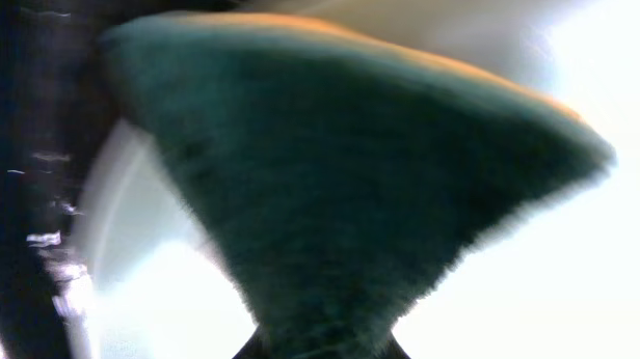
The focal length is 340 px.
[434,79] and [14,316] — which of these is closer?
[434,79]

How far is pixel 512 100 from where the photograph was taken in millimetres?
81

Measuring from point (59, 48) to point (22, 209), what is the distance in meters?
0.05

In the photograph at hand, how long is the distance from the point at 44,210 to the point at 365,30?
105 mm

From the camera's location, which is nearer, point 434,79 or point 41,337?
point 434,79

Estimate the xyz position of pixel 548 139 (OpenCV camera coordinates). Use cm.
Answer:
(5.8, -1.0, 8.4)

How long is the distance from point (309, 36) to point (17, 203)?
0.10 meters

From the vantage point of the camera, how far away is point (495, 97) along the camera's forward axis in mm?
81

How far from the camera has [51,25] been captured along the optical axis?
84mm

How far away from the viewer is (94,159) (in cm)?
9.4

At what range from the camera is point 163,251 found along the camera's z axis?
0.10 metres

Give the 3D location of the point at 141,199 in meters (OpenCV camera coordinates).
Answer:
(-0.051, 0.006, 0.097)

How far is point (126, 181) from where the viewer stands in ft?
0.31

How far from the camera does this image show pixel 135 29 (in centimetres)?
8.0

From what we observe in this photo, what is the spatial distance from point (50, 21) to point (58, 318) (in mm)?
97

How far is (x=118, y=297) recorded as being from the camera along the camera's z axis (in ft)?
0.36

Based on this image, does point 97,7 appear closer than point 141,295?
Yes

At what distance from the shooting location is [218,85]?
0.254 ft

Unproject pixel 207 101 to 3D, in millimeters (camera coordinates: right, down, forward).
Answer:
(-26, -18, 78)

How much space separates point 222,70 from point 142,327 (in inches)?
3.63

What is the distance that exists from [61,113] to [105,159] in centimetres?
1.6
